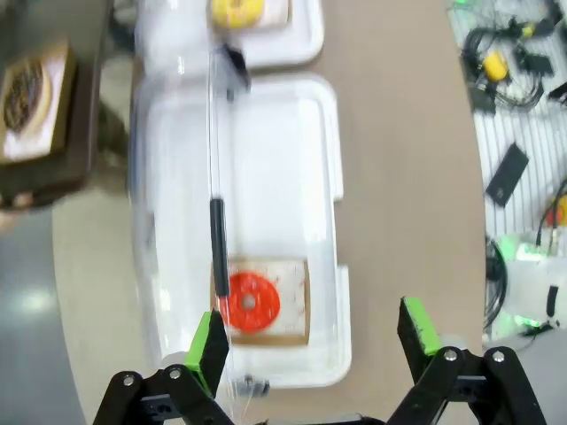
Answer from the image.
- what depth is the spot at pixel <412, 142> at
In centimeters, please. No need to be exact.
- Roughly 47 centimeters from the viewpoint.
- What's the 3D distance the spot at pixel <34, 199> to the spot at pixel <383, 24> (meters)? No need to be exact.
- 0.59 meters
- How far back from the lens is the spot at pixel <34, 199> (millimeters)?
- Approximately 289 millimeters.
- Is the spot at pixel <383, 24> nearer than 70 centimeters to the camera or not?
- Yes
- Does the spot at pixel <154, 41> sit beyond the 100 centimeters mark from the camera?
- No
